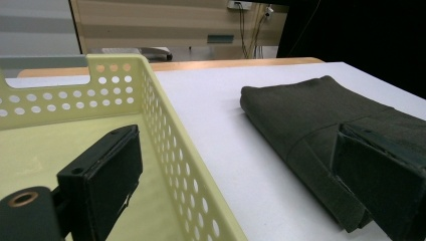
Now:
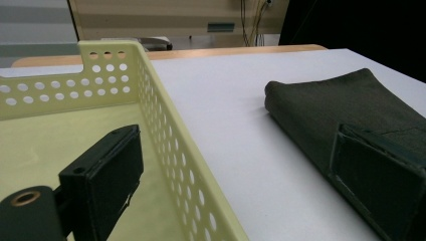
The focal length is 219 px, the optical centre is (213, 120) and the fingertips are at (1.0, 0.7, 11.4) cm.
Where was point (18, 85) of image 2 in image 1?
[27, 96]
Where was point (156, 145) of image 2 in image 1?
[159, 154]
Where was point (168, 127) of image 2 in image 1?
[172, 137]
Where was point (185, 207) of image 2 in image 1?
[186, 211]
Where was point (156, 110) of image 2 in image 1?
[160, 121]
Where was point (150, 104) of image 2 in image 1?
[154, 115]
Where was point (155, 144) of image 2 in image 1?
[158, 153]
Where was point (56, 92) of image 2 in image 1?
[63, 103]
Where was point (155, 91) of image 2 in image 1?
[159, 102]
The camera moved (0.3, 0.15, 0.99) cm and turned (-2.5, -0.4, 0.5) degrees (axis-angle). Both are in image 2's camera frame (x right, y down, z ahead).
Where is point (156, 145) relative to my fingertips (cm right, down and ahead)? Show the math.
Match in image 1: (159, 154)
Lens distortion: small
Corrected for the turn = (159, 154) rotated by (2.5, 0.4, -0.5) degrees = (161, 145)
Disparity in x = 161 − 156 = 5 px, too small to triangulate
Depth ≈ 22.4 cm
Right of the camera = (x − centre x) × depth / focal length = (156 − 213) × 22.4 / 219 = -5.8 cm
Down from the camera = (y − centre y) × depth / focal length = (145 − 120) × 22.4 / 219 = 2.6 cm
From the fingertips = (right, down, depth) − fingertips = (-5.8, 2.6, 22.4) − (1.0, 0.7, 11.4) = (-6.8, 1.9, 11.0) cm
If I closed now, would that point be between the fingertips? no
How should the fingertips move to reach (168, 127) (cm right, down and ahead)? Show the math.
Match in image 1: (172, 137)
Lens distortion: small
Corrected for the turn = (172, 137) rotated by (2.5, 0.4, -0.5) degrees = (174, 128)
Disparity in x = 174 − 168 = 6 px, too small to triangulate
Depth ≈ 17.1 cm
Right of the camera = (x − centre x) × depth / focal length = (168 − 213) × 17.1 / 219 = -3.5 cm
Down from the camera = (y − centre y) × depth / focal length = (127 − 120) × 17.1 / 219 = 0.5 cm
From the fingertips = (right, down, depth) − fingertips = (-3.5, 0.5, 17.1) − (1.0, 0.7, 11.4) = (-4.5, -0.2, 5.7) cm
If I closed now, would that point be between the fingertips? no
